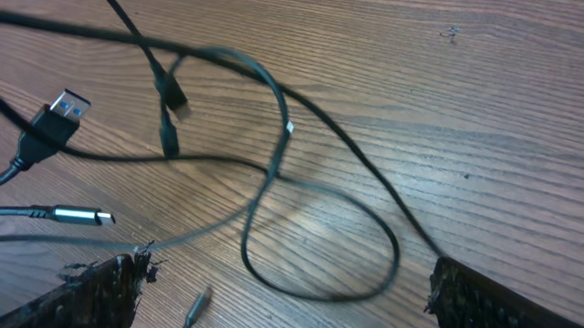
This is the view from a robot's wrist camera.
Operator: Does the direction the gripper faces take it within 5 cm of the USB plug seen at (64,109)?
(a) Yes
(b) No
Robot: b
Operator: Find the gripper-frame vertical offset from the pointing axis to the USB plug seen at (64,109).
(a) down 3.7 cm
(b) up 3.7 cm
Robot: b
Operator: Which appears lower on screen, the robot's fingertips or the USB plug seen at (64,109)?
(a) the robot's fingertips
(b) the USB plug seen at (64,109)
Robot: a
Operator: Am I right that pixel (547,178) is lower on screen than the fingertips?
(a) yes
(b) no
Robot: b
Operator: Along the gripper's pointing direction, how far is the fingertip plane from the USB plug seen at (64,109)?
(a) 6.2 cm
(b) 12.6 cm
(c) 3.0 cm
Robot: a
